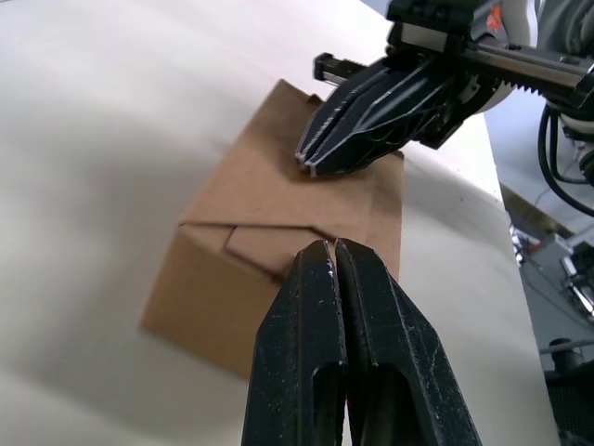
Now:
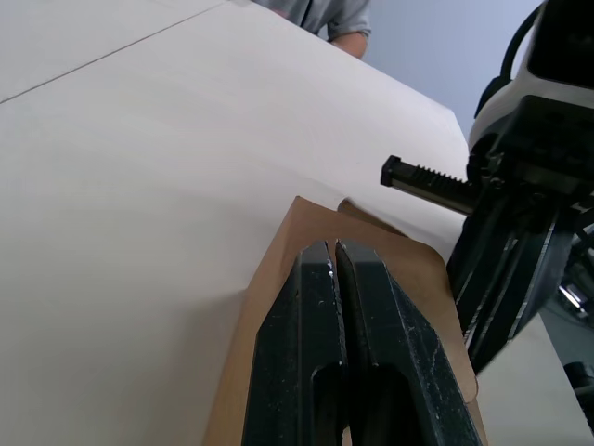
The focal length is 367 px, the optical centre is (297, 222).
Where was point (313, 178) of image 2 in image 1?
hidden
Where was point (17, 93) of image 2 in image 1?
out of view
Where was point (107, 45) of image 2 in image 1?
out of view
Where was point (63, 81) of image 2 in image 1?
out of view
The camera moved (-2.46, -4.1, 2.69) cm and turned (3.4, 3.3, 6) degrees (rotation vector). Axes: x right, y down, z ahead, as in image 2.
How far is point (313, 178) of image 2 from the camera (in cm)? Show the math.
In image 1: hidden, so can't triangulate
Depth by eye ~ 24.8 cm
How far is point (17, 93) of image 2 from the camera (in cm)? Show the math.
In image 1: out of view, so can't triangulate
Depth by eye ~ 18.4 cm
